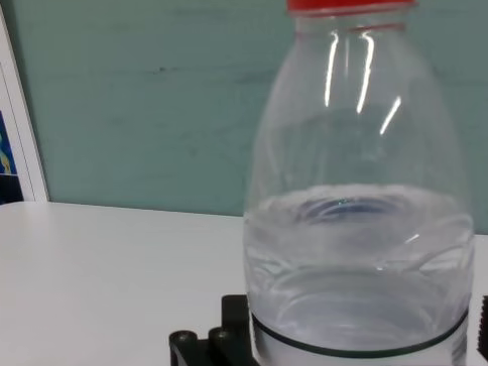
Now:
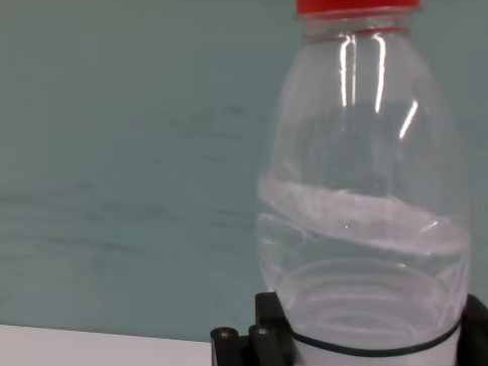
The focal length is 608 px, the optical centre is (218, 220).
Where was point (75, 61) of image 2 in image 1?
out of view
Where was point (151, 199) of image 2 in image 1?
[432, 60]
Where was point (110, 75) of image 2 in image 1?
out of view
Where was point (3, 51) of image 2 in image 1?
out of view
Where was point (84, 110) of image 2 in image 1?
out of view
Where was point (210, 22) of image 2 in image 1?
out of view
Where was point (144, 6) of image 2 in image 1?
out of view
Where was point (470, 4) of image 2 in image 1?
out of view
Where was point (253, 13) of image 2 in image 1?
out of view
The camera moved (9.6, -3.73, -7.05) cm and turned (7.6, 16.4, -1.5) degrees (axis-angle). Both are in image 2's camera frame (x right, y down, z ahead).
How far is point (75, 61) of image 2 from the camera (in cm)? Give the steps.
Match in image 1: out of view, so can't triangulate
Depth ≈ 61.4 cm
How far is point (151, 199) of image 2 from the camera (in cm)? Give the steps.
Match in image 1: (432, 60)
Lens distortion: small
With the camera's turn undone = (432, 60) rotated by (-7.6, -16.4, 1.5) degrees = (249, 154)
Parallax in x = 249 − 151 = 98 px
Pixels from centre = 249 − 218 = 31 px
Depth = (focal length × move right − pixels from centre × move ahead) ÷ parallax = (608 × 9.6 − 31 × (-7.05)) ÷ 98 = (5836.8 − (-218.55)) ÷ 98 = 6055.35 ÷ 98 = 61.8 cm
